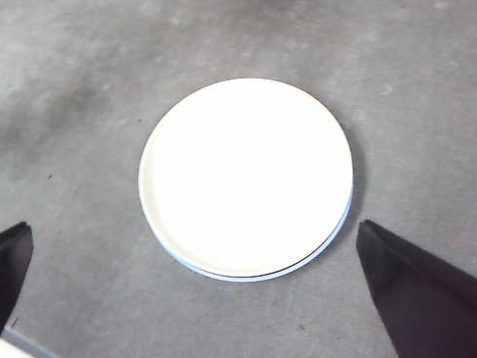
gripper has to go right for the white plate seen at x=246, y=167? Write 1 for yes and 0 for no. 1
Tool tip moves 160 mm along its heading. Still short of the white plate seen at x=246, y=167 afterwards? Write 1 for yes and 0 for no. 1
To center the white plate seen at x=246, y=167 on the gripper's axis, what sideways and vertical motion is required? right 53 mm; down 128 mm
